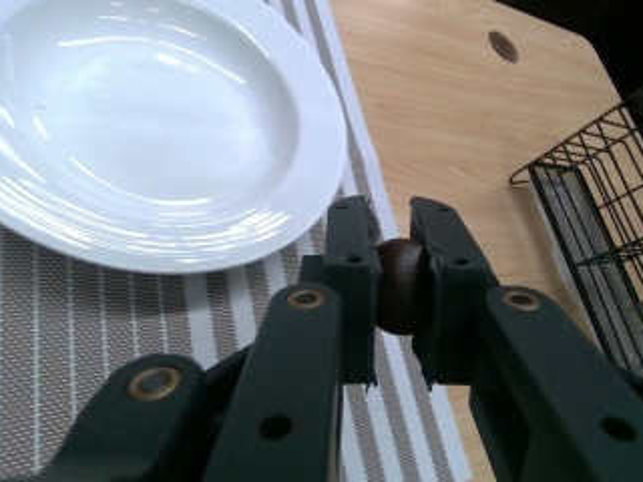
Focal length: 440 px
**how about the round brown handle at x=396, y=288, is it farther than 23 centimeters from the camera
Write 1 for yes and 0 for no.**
0

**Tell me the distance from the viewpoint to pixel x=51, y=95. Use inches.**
Close to 9 inches.

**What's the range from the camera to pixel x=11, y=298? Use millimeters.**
Maybe 201 millimeters.

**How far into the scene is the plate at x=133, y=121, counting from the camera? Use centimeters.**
25 centimeters from the camera.

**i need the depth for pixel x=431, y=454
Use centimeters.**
About 25 centimeters from the camera.

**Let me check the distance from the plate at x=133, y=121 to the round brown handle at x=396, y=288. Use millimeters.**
Roughly 215 millimeters in a straight line.

